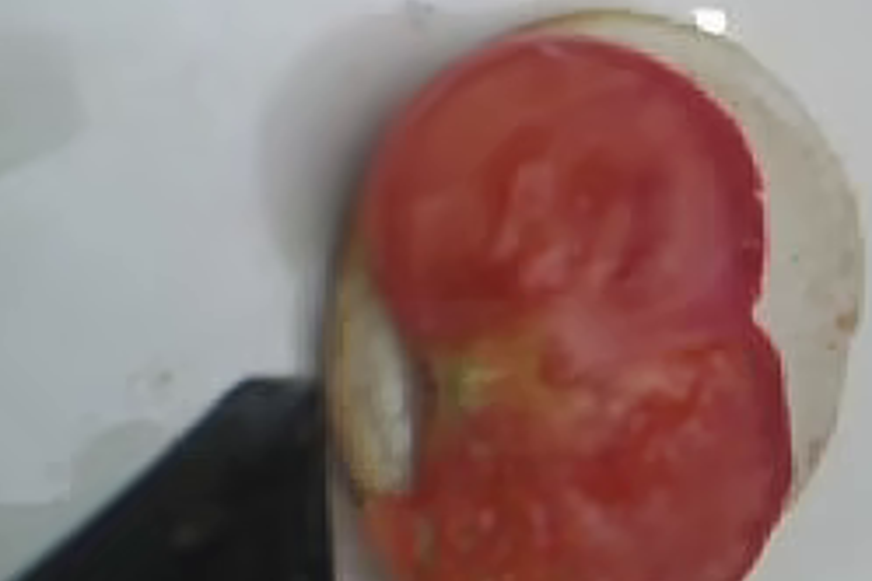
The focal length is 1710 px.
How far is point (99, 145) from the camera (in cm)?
21.6
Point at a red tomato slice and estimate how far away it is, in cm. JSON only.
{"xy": [579, 523], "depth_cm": 23.7}
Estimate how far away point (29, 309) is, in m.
0.214
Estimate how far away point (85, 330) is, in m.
0.218
